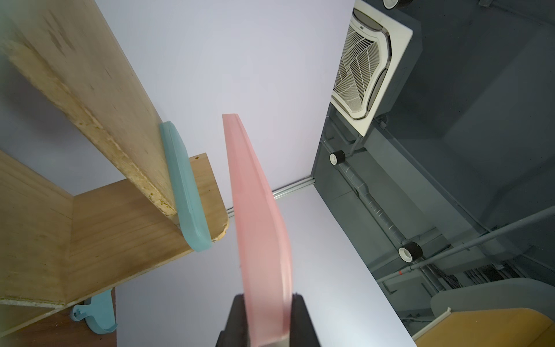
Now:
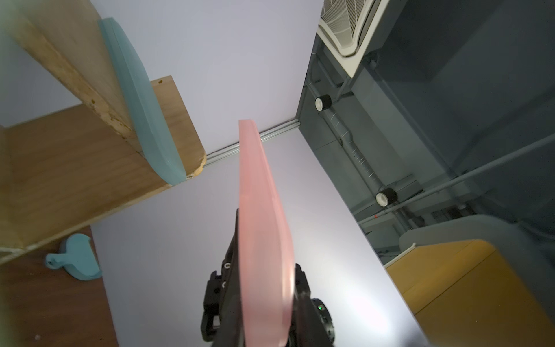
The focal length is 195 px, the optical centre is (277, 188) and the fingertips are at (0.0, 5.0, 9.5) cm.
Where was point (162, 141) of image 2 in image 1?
[196, 217]
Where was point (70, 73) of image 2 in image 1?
[141, 179]
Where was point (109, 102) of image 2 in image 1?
[162, 192]
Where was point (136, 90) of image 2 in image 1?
[181, 179]
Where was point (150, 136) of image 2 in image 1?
[187, 214]
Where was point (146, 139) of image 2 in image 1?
[184, 216]
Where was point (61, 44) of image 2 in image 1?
[139, 160]
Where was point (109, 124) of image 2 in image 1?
[158, 207]
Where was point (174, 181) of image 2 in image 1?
[200, 249]
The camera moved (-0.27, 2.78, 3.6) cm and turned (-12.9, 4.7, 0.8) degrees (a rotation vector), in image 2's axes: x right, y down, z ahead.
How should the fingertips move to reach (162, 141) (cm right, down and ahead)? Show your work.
In image 1: (196, 217)
Lens distortion: small, but non-square pixels can throw off triangulation
Depth ≈ 21.0 cm
Right of the camera ≈ -12.4 cm
Down from the camera ≈ -4.7 cm
Offset = (right, down, depth) - fingertips = (-12.4, -4.7, 21.0) - (0.0, 5.0, 9.5) = (-12.4, -9.7, 11.5) cm
Between the fingers? no
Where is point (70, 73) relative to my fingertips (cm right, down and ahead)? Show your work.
In image 1: (141, 179)
Lens distortion: small, but non-square pixels can throw off triangulation
Depth ≈ 13.7 cm
Right of the camera ≈ -14.6 cm
Down from the camera ≈ -7.6 cm
Offset = (right, down, depth) - fingertips = (-14.6, -7.6, 13.7) - (0.0, 5.0, 9.5) = (-14.6, -12.6, 4.2) cm
Between the fingers? no
